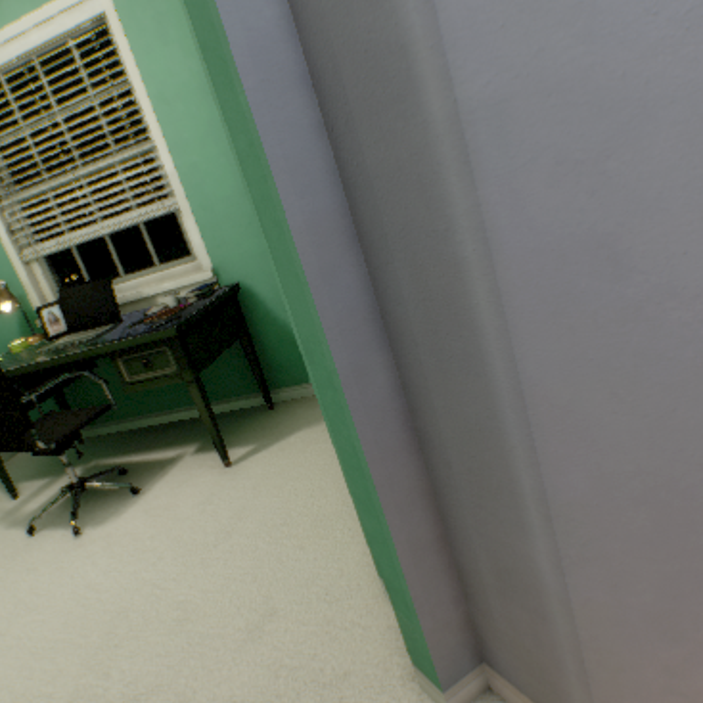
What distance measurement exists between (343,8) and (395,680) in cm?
145

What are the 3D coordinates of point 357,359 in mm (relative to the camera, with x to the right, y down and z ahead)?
(7, 17, 1135)

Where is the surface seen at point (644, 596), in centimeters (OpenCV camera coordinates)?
(45, 39, 98)

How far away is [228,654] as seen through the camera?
1.75 m

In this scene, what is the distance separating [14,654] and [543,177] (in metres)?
2.28

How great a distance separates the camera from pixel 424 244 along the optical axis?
951 mm

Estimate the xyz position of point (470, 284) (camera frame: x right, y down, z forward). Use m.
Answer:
(0.17, -0.09, 0.90)

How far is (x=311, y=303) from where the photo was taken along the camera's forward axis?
1089mm

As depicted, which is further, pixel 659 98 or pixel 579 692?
pixel 579 692

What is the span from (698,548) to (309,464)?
1964 millimetres

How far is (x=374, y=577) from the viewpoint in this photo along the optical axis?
190cm

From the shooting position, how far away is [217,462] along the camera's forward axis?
306cm

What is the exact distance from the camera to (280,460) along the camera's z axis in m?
2.87

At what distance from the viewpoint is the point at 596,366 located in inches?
34.0

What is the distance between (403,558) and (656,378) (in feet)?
2.07

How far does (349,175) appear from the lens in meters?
1.05

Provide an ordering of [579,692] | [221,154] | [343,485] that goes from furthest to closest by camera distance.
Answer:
[221,154], [343,485], [579,692]

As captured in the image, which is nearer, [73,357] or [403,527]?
[403,527]

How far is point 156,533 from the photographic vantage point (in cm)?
255

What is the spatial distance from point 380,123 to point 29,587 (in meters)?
2.43

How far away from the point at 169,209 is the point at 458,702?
2.82 meters

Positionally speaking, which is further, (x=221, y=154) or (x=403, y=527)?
(x=221, y=154)

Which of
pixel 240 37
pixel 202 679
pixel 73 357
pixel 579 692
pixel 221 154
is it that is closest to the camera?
pixel 240 37
